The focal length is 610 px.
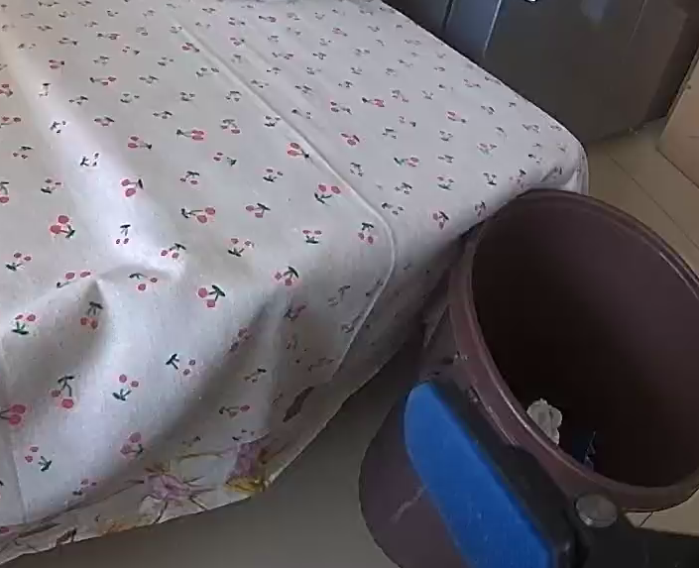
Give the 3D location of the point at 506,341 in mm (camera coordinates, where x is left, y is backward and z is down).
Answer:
(-158, -594, 58)

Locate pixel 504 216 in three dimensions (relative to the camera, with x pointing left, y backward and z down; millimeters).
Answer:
(-113, -430, -45)

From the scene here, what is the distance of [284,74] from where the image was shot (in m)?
0.443

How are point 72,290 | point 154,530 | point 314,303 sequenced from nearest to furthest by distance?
1. point 72,290
2. point 314,303
3. point 154,530

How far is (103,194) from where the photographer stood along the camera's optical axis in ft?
1.023

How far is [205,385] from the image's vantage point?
29.4 centimetres

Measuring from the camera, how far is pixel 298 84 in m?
0.437

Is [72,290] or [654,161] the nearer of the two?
[72,290]

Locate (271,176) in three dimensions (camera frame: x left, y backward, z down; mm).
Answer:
(45, -347, -62)

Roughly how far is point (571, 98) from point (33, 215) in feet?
2.775

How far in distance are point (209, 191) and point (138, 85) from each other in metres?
0.124

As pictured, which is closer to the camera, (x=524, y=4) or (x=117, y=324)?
(x=117, y=324)

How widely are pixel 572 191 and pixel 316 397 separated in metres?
0.264

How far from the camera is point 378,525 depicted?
544 millimetres

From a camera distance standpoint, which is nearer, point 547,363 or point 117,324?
point 117,324

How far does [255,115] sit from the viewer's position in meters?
0.391

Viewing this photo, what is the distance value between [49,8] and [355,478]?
0.531 meters

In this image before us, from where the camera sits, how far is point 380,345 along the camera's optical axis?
466mm

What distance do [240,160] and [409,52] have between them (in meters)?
0.259

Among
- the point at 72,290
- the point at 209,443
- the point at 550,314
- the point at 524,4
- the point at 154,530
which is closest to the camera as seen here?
the point at 72,290

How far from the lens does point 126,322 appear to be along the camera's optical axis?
26.8 centimetres

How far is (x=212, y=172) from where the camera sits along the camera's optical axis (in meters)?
0.339

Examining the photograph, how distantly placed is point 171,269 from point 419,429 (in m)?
0.193
